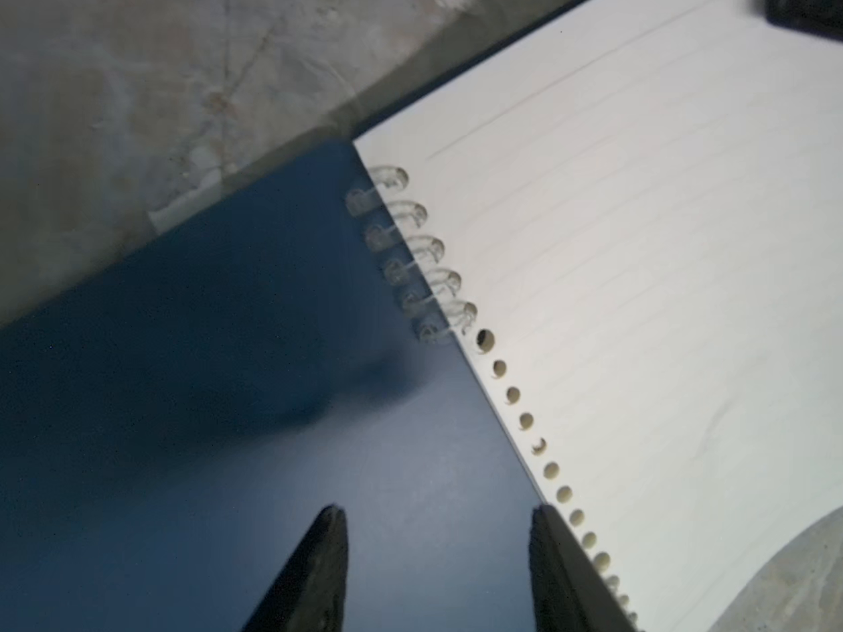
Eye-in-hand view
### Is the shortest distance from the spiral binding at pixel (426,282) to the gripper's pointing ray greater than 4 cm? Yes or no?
no

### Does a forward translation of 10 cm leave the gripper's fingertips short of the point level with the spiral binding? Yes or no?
no

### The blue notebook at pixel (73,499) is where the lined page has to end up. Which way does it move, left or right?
left

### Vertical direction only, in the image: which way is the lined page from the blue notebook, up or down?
up

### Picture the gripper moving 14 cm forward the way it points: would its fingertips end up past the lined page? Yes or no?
yes

